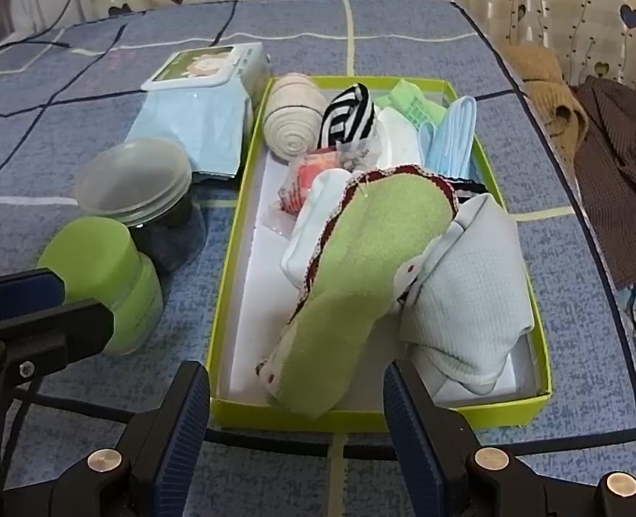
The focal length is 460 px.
How far does pixel [355, 496] lie from the point of view of this shot, in centimetres? Number only. -> 18.0
Depth of pixel [409, 33] from the viewer, in centimetres? Number only. -> 50.8
Pixel [135, 252] to pixel [131, 245], how far, in centimetres? Number only. -> 0.6
Which has the lower depth value, pixel [513, 178] or pixel [135, 252]? -> pixel [135, 252]
Estimate the true distance between pixel [513, 178] and pixel [347, 507]. (in centimetres) Number only. -> 25.5
